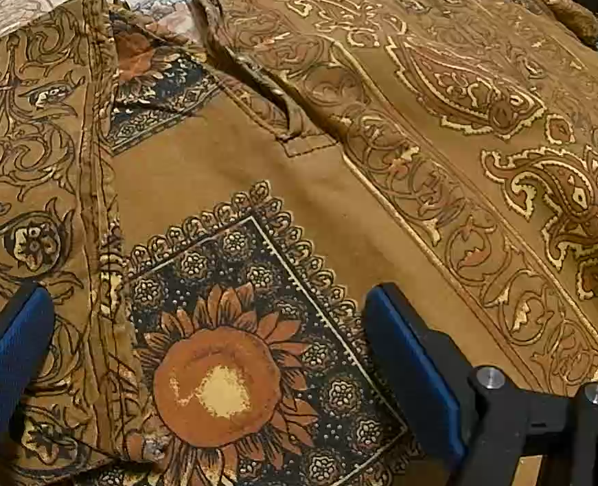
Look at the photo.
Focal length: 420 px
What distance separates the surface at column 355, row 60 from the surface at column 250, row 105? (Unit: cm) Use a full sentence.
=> The segment joining the surface at column 355, row 60 and the surface at column 250, row 105 has a length of 5.4 cm.
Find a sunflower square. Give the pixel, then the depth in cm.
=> column 224, row 390, 10.8 cm
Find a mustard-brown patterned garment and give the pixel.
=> column 286, row 143
